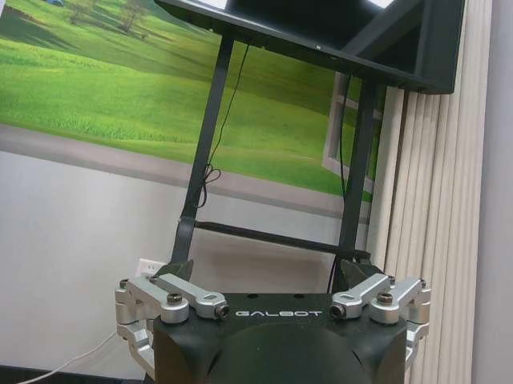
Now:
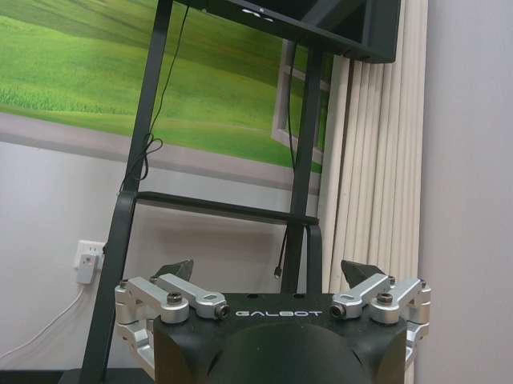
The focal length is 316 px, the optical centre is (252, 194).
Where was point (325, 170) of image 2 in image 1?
[375, 199]
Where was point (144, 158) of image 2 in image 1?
[203, 186]
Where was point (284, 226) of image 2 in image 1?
[333, 255]
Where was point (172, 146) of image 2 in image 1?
[229, 174]
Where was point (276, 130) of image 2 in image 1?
[326, 158]
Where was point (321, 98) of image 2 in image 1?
[374, 128]
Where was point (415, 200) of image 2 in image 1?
[473, 234]
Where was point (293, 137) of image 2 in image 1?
[344, 165]
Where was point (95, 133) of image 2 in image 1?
[159, 160]
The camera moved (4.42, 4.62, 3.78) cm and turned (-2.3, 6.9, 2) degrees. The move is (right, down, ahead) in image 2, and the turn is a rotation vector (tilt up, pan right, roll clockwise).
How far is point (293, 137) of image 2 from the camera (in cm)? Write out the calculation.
In image 1: (344, 165)
Lens distortion: small
Corrected for the turn = (344, 165) rotated by (2.3, -6.9, -2) degrees = (303, 151)
Parallax in y = 151 - 137 = 14 px
Pixels from centre = 151 - 194 = -43 px
Depth = (focal length * move down - pixels from centre * move ahead) / parallax = (316 * 4.62 - (-43) * 3.78) / 14 = (1459.92 - (-162.54)) / 14 = 1622.46 / 14 = 115.9 cm
